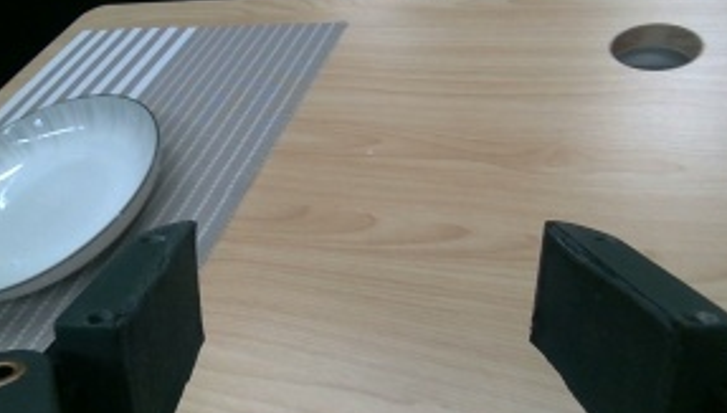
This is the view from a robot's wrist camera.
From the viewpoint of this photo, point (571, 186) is 0.294 metres away.
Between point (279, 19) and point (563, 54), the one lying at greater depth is point (279, 19).
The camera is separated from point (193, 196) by 0.346 metres.
